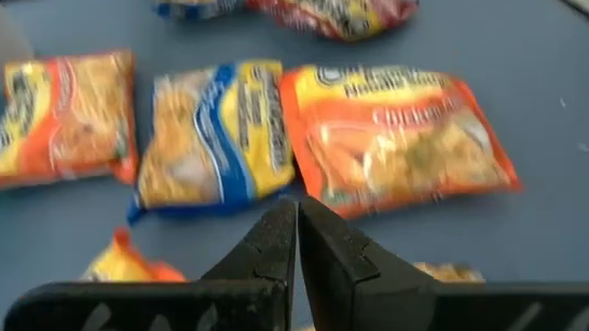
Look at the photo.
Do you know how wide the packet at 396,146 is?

Around 0.128 meters

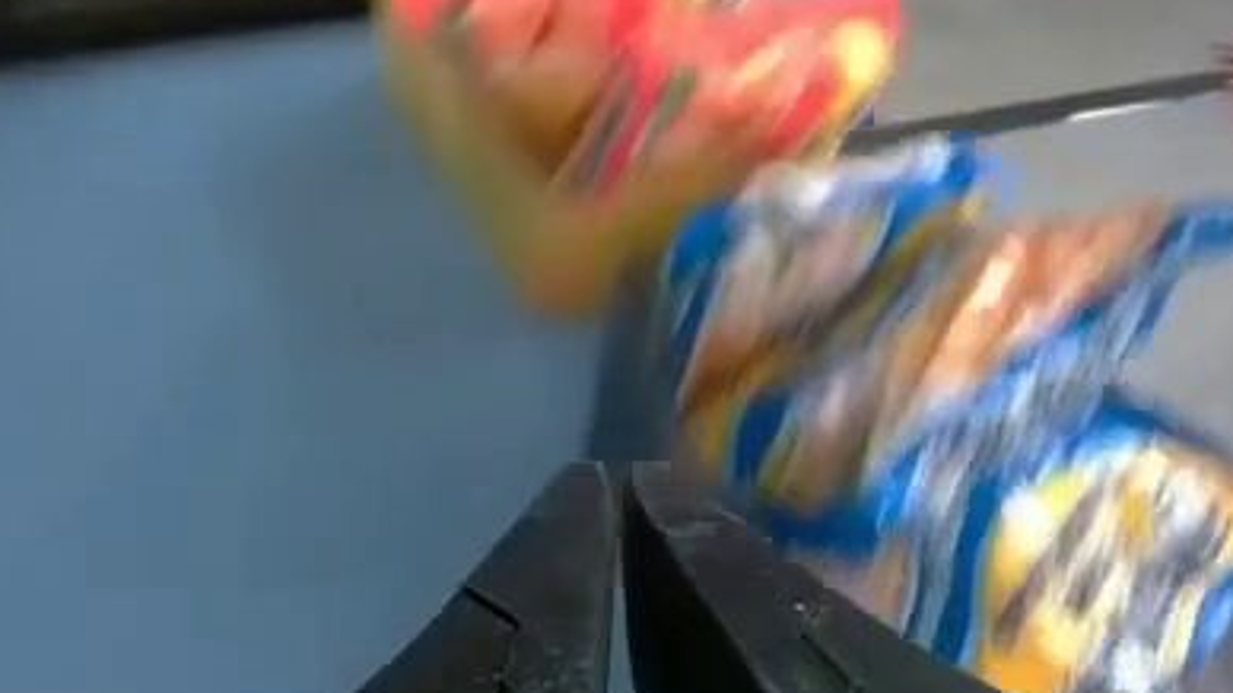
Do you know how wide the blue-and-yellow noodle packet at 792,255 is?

Around 0.047 meters

